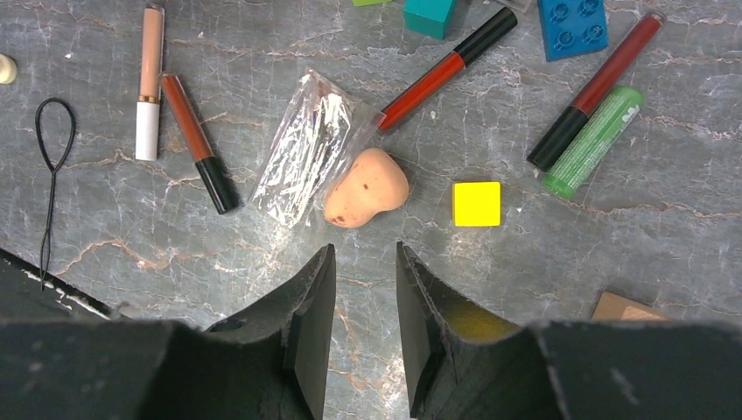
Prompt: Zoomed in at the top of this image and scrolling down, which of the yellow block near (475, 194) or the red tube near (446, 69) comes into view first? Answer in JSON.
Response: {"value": "the red tube"}

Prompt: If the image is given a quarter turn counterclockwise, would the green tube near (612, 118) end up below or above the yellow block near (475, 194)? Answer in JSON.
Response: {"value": "above"}

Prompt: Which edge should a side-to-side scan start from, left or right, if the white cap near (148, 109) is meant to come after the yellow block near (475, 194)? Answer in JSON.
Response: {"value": "right"}

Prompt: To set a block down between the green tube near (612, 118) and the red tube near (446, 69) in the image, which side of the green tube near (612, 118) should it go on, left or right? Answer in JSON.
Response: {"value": "left"}

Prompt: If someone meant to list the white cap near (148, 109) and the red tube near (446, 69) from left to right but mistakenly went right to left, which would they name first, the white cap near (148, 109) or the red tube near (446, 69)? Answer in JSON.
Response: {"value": "the red tube"}

